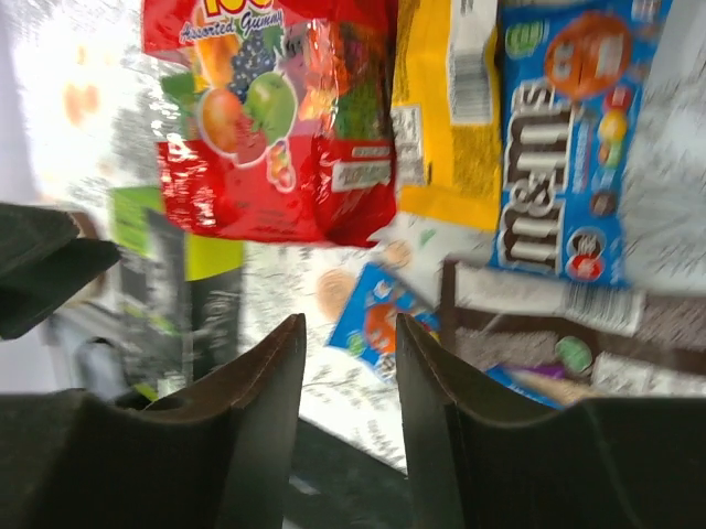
Tell me if the spot at pixel (201, 94) is nearer to the camera than 0.61 metres.
yes
Tell me if the spot at pixel (207, 104) is nearer to the camera than 0.19 metres.
no
Tell me if the spot at pixel (671, 374) is nearer to the camera than 0.07 metres.
no
Tell me if the spot at pixel (50, 276) is nearer to the camera than 0.1 metres.
no
